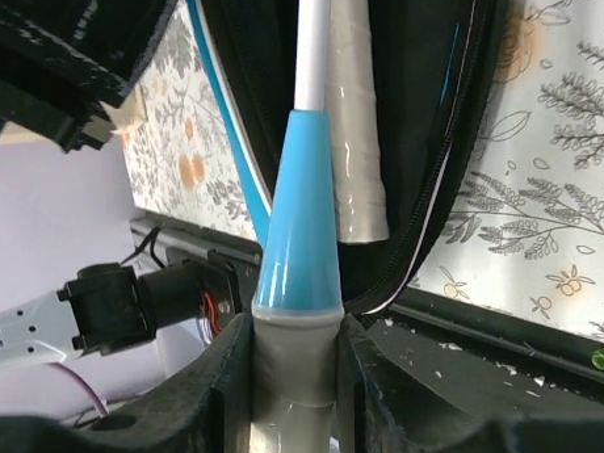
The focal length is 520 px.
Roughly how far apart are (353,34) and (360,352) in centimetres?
13.1

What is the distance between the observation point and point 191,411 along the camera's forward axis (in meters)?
0.076

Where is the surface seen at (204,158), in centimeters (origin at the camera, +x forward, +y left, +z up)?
(49.9, 9.4, 6.5)

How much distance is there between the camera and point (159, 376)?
0.880 metres

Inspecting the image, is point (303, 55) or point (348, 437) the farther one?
point (303, 55)

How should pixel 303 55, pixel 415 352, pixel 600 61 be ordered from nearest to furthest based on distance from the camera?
1. pixel 303 55
2. pixel 600 61
3. pixel 415 352

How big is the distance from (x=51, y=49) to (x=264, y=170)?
0.268 feet

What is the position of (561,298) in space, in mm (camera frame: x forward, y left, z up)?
(207, -105, -29)

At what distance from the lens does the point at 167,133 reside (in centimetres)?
57.4

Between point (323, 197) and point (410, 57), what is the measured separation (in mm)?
118

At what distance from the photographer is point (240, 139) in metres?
0.200

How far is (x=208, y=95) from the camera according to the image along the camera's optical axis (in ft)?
1.494

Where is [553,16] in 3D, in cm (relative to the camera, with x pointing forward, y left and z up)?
(18.7, -8.9, 7.4)

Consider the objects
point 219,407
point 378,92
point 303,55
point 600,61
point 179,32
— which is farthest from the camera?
point 179,32

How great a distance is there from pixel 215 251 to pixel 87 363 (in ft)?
1.444

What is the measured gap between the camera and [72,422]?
77.4cm

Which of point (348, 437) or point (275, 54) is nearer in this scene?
point (348, 437)

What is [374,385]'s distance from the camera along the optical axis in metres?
0.089

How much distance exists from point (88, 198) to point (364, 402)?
2.624ft

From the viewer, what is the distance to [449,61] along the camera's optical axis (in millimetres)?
211

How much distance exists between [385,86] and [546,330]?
12.5 cm

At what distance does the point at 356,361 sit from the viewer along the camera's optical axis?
102 millimetres

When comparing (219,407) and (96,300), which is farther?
(96,300)
